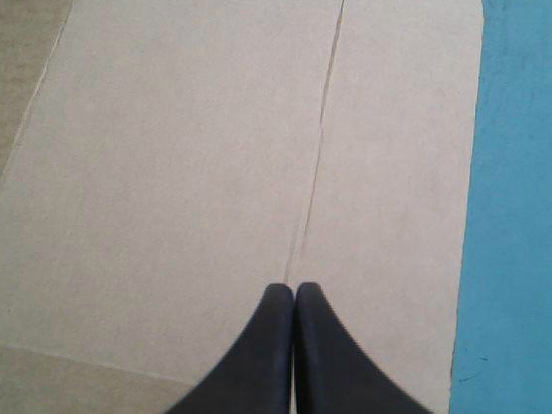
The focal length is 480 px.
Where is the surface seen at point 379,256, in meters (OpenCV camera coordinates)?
(0.063, 0.030, 0.296)

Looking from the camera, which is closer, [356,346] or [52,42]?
[356,346]

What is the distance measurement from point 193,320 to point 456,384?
5.97 inches

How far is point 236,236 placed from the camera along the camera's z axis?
0.295 m

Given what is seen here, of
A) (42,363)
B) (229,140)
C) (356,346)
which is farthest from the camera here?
(229,140)

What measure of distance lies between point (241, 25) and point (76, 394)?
0.256 meters

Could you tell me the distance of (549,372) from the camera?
10.99 inches

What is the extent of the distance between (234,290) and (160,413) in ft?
0.242

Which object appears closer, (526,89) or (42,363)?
(42,363)

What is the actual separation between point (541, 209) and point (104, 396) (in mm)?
280

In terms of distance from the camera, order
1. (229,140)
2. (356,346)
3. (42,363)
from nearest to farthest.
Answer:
1. (356,346)
2. (42,363)
3. (229,140)

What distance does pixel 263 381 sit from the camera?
0.256 feet

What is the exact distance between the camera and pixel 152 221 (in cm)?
29.7

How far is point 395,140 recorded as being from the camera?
12.56 inches

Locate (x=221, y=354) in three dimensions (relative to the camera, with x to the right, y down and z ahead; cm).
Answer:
(-3.0, 8.2, 27.4)

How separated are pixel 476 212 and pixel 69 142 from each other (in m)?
0.261

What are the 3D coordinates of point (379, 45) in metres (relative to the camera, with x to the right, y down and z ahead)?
(0.073, -0.115, 0.341)

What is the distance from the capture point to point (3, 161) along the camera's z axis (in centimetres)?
30.6

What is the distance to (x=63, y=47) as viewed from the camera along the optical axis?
333 mm

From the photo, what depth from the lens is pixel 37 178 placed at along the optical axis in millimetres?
304

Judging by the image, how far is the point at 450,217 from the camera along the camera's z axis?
30.5 cm

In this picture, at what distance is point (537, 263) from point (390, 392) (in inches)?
10.42
